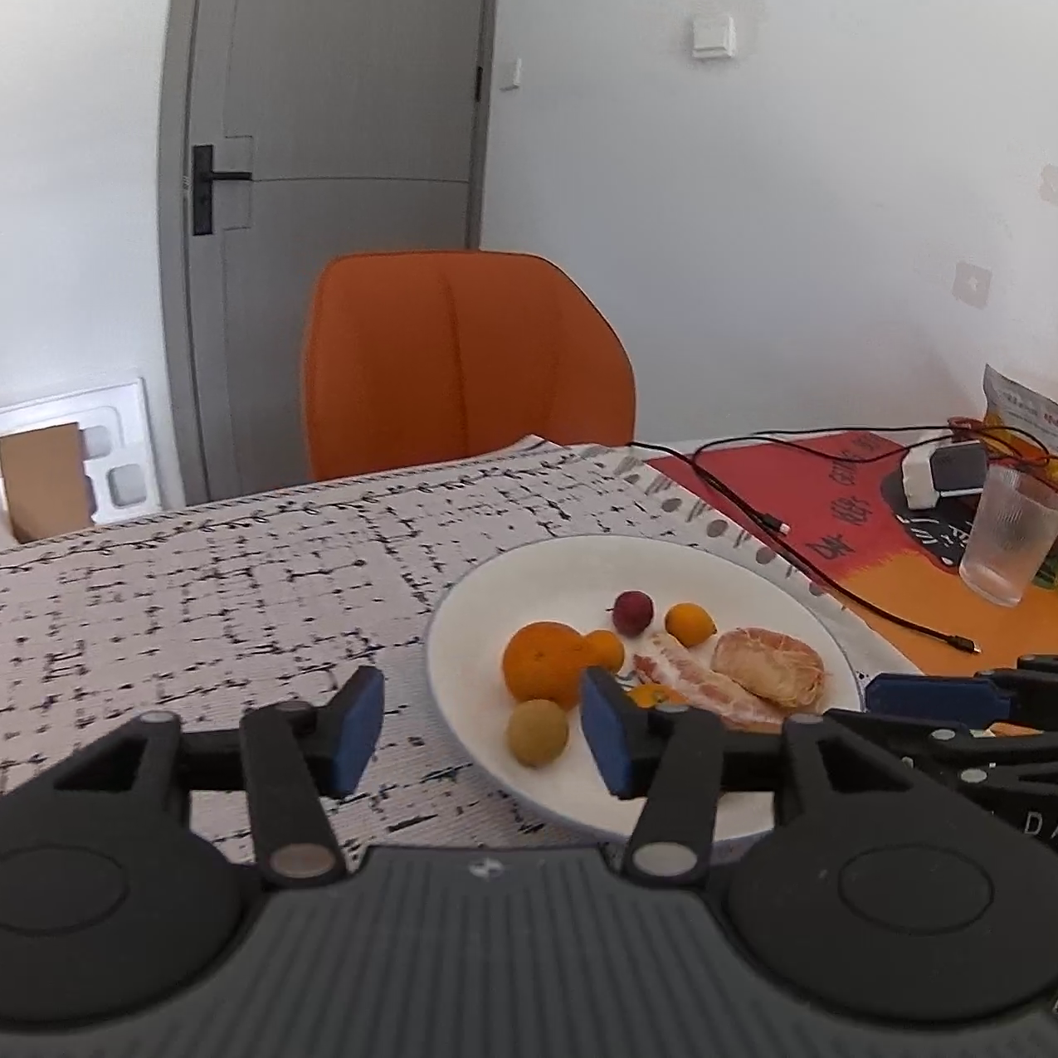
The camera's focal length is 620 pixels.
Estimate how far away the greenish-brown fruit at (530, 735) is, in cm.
25.8
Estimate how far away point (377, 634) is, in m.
0.320
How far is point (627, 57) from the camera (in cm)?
98.3
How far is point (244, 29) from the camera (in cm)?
105.6
